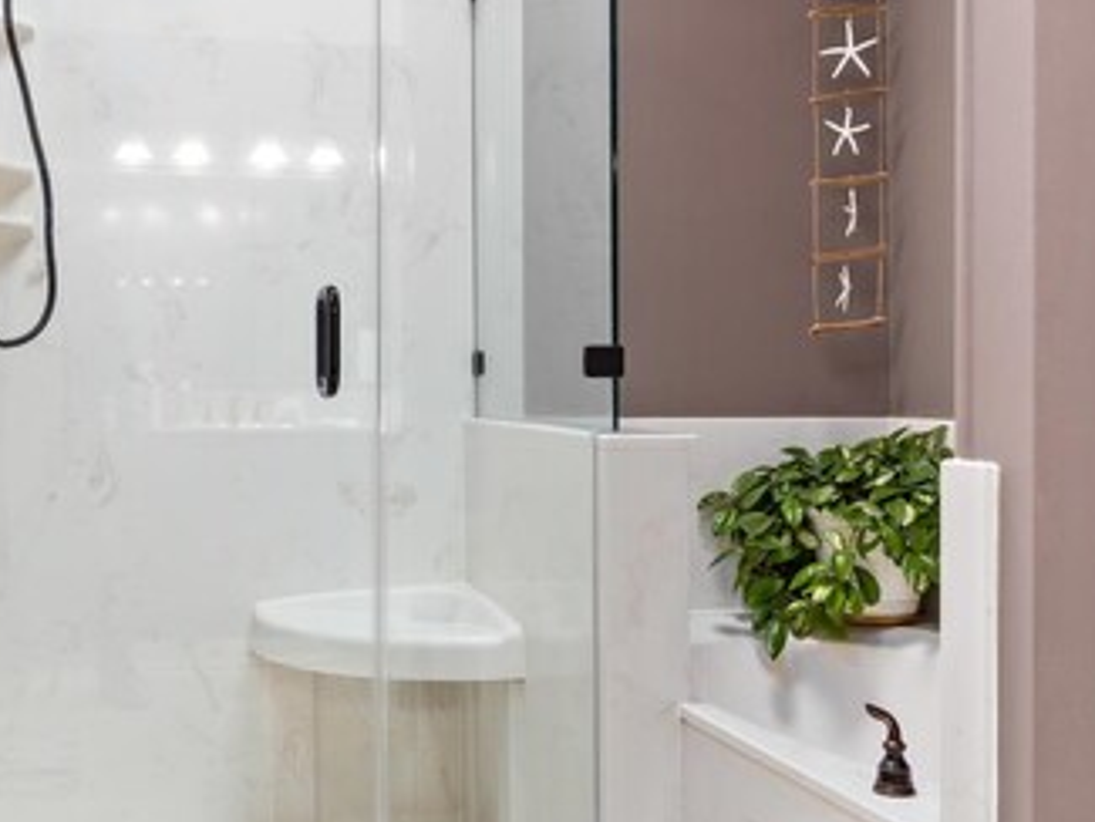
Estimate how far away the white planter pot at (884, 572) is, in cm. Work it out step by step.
Endpoints: (828, 510), (891, 626)
Actual size ~ 23.8 cm
Apparent size = sqrt((891 - 828)**2 + (626 - 510)**2) = 132 px
Focal length ~ 1500 px
Distance = focal length * actual size / apparent size = 1500 * 23.8 / 132 = 270.5 cm
